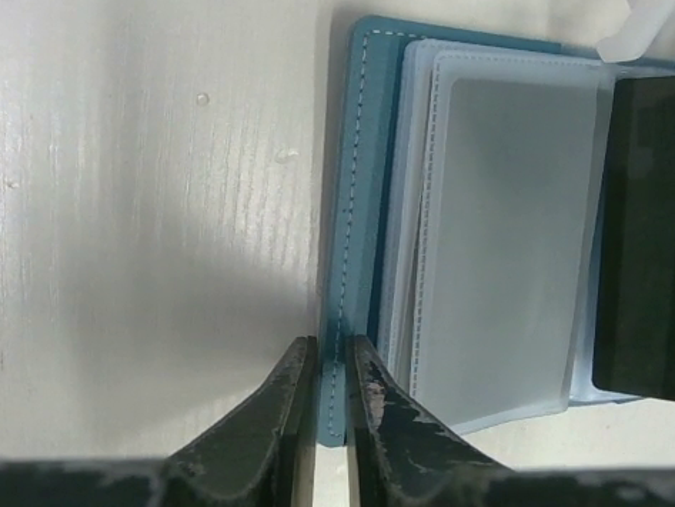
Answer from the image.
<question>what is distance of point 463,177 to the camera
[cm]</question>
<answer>14.7 cm</answer>
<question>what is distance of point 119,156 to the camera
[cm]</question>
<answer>12.4 cm</answer>
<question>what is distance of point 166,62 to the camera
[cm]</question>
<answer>12.3 cm</answer>
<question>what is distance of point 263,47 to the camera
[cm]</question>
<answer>13.0 cm</answer>
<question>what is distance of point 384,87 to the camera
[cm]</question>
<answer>13.9 cm</answer>
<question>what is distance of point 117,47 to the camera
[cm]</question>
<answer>11.9 cm</answer>
